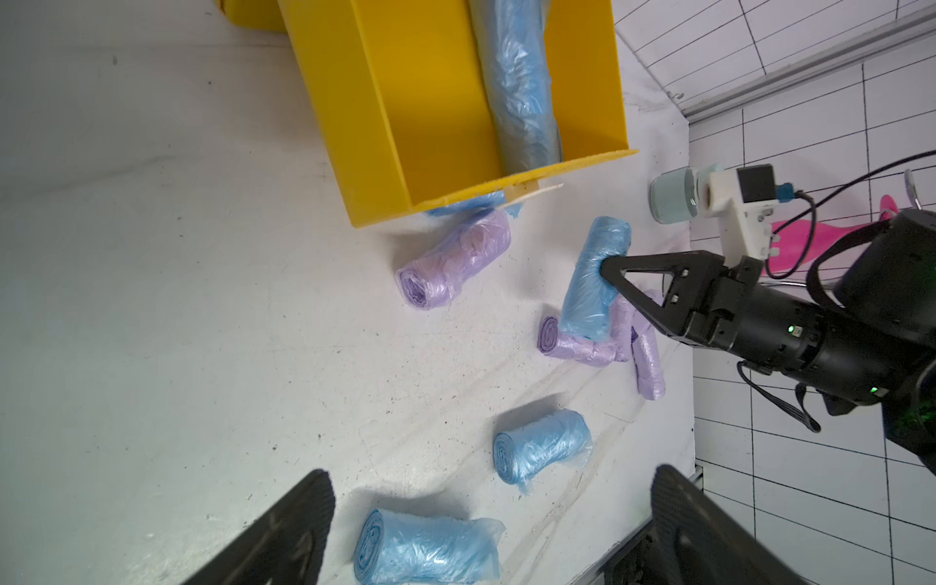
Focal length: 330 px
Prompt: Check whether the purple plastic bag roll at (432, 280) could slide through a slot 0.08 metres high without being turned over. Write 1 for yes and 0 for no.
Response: 1

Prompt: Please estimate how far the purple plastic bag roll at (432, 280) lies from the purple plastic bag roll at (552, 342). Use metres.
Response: 0.162 metres.

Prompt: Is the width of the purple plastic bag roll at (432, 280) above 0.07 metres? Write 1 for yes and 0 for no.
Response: 0

